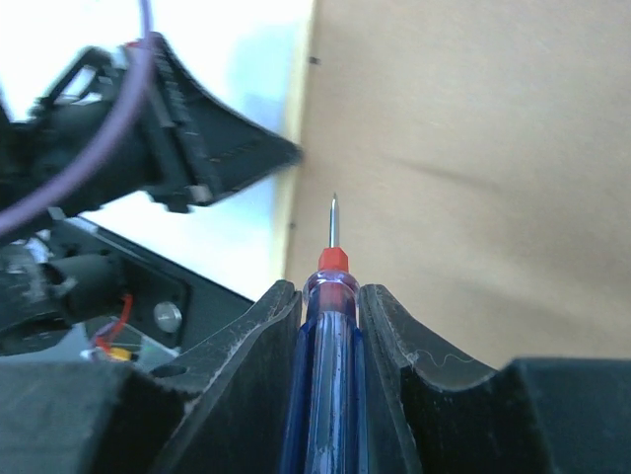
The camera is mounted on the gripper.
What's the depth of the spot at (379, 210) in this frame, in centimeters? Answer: 31
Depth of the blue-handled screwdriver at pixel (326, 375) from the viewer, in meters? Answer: 0.11
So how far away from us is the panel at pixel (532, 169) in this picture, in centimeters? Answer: 26
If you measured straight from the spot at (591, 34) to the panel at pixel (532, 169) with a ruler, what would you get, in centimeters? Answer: 8
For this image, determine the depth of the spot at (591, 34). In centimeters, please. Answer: 23
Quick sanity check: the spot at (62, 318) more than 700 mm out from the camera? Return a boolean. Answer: False
